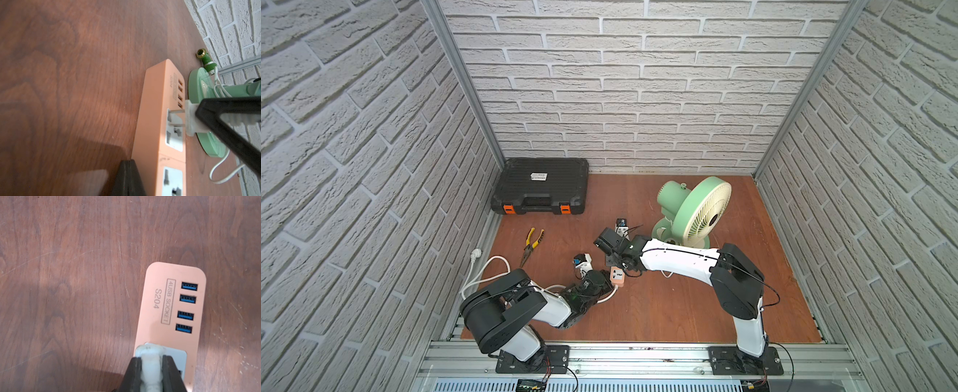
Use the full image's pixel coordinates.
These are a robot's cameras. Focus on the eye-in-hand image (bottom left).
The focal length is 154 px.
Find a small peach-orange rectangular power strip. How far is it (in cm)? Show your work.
Location: (161, 309)
Opposite edges: (137, 323), (200, 331)
Size in the image = √((200 − 137)² + (331 − 323)²) = 64 px
Real size ≈ 6.3 cm
Depth = focal length × real size / size in the image = 154 × 6.3 / 64 = 15.2 cm
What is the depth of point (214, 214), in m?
0.16
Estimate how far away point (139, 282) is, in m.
0.16
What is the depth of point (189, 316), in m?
0.15
